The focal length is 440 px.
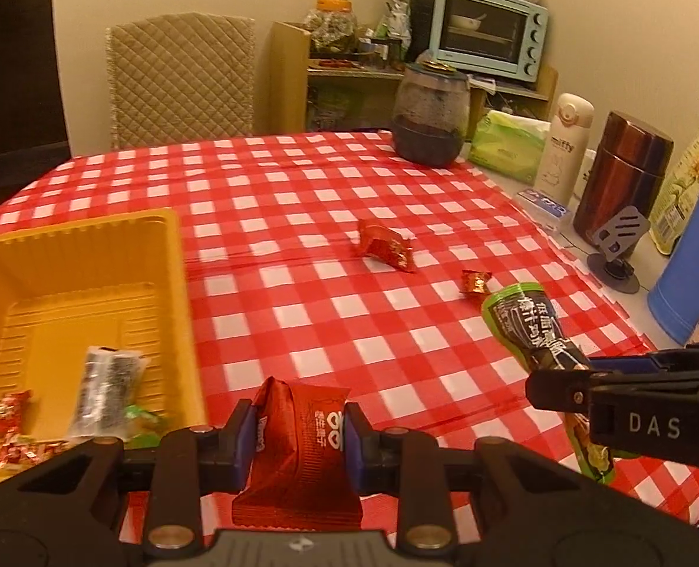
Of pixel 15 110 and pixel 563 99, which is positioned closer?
pixel 563 99

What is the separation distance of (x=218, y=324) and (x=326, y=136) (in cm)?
50.4

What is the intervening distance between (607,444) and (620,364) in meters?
0.073

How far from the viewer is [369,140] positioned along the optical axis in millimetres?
769

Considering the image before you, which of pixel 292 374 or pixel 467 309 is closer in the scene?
pixel 292 374

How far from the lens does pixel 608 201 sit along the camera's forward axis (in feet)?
1.808

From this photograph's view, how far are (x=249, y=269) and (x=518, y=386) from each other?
0.908 ft

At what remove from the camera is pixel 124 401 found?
0.268 m

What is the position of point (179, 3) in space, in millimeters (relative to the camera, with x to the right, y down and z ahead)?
(-513, -912, 1121)

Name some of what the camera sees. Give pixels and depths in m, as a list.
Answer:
- pouch [530, 321]: 0.214 m
- red snack packet [306, 438]: 0.131 m
- yellow tray [88, 244]: 0.354 m
- silver packet [109, 388]: 0.266 m

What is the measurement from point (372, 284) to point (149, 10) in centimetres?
127.7

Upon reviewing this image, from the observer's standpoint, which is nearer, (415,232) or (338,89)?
(415,232)

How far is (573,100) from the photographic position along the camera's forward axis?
1.831 ft

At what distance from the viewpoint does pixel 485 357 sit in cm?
37.3

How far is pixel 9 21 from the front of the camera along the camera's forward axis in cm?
187.5

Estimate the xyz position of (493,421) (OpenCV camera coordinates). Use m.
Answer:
(0.114, 0.106, 0.319)

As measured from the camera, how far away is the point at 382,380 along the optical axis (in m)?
0.339

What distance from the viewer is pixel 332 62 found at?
114.3 cm
